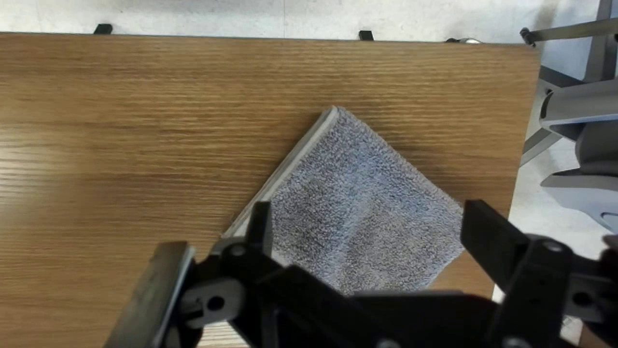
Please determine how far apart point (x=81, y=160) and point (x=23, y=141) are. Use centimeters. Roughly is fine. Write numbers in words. Five centimetres
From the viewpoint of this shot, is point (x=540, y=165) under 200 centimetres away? Yes
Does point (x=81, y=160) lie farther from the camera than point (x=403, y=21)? No
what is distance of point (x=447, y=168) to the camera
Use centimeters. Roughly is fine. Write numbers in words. Thirty-three centimetres
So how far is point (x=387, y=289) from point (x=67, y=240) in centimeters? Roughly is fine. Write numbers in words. Thirty-one centimetres
